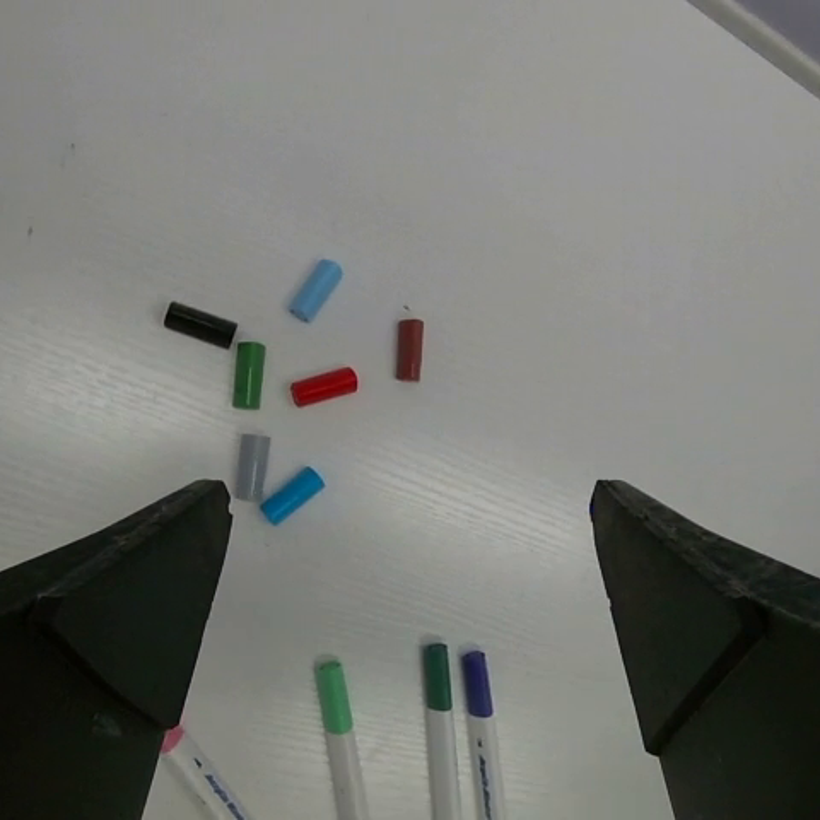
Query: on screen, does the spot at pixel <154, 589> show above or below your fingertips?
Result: below
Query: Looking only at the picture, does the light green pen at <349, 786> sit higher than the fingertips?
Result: no
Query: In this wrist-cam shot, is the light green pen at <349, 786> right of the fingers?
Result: no
